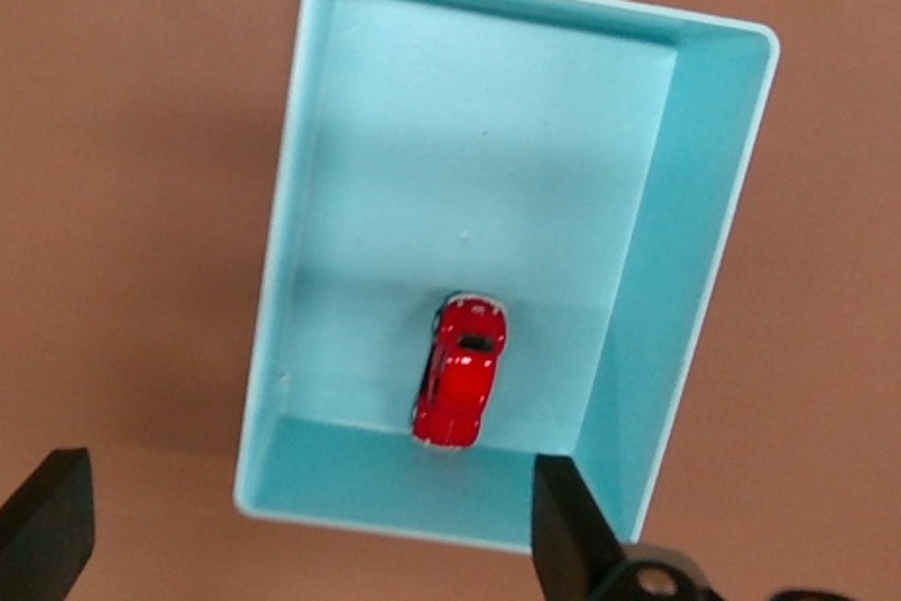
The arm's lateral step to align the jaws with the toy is 7 centimetres right.
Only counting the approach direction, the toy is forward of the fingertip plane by 31 centimetres.
